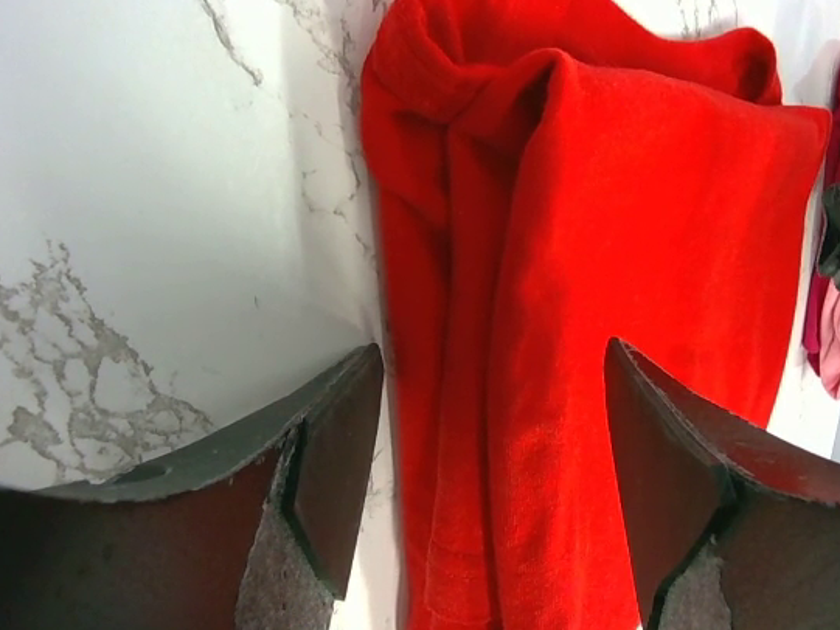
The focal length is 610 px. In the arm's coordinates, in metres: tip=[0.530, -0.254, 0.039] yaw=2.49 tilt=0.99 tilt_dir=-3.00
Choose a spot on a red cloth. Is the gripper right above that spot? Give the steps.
Red cloth: pixel (586, 190)
Spot straight below the gripper: (489, 357)
Error right in the picture ~ 0.013 m
Error up in the picture ~ 0.040 m
Picture right, in the arm's axes = (cos(yaw), sin(yaw)) = (cos(2.49), sin(2.49)) = (-0.795, 0.606)
Picture up, in the arm's axes = (-sin(yaw), cos(yaw)) = (-0.606, -0.795)
Move = error right * picture right + error up * picture up = 0.013 * (-0.795, 0.606) + 0.040 * (-0.606, -0.795) = (-0.035, -0.024) m
Target = tip + move = (0.530, -0.254) + (-0.035, -0.024) = (0.495, -0.278) m
Distance to move = sqrt((-0.035)**2 + (-0.024)**2) = 0.042 m
Lined up (within 0.02 m)? 0.042 >= 0.02, so no
